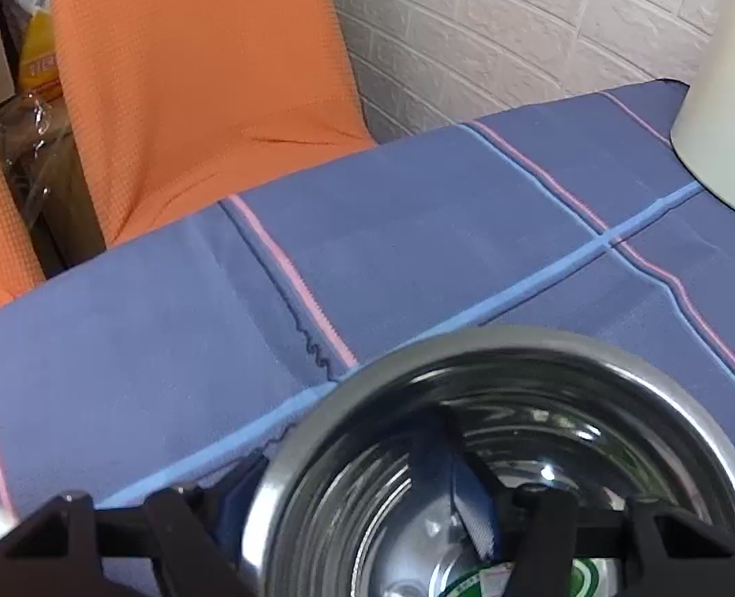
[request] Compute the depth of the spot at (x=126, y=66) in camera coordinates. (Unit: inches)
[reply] 20.2 in.
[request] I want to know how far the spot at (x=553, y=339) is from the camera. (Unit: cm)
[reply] 13.0 cm.
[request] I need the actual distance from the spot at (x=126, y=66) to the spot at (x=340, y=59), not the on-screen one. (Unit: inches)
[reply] 11.4 in.
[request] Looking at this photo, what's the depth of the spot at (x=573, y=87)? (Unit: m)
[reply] 0.521 m.
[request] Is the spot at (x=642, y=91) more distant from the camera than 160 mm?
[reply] Yep.
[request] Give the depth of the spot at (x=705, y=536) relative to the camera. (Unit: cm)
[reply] 7.1 cm.
